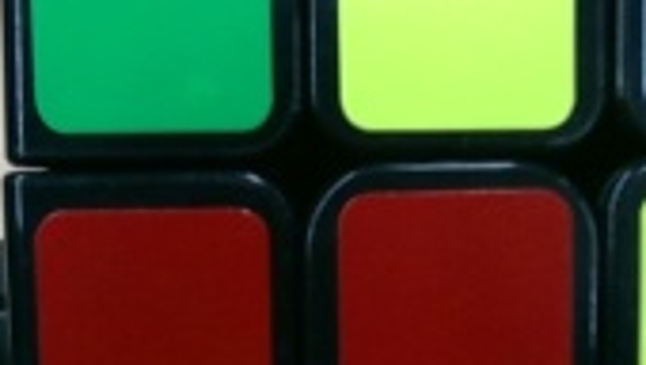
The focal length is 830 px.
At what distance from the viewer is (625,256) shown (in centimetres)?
6.5

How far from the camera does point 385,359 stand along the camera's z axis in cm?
6.6

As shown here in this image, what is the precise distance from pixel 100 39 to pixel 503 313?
0.039m

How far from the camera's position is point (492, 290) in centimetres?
6.5

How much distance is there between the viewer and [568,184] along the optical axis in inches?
2.57

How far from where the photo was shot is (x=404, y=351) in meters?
0.066

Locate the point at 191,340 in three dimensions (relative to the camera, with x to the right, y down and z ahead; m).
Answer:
(-0.011, 0.013, 0.066)

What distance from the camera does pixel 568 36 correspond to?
66 millimetres

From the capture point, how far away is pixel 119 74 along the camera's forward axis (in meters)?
0.068

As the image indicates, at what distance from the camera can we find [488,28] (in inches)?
2.61

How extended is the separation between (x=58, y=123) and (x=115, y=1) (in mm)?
11

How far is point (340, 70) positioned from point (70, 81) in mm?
22

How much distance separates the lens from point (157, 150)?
0.067 meters

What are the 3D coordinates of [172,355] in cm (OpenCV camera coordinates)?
(-1.2, 1.4, 6.6)

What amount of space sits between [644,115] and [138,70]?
41 millimetres

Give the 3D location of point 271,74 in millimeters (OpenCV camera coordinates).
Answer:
(-4, -9, 67)

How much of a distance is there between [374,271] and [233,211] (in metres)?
0.012
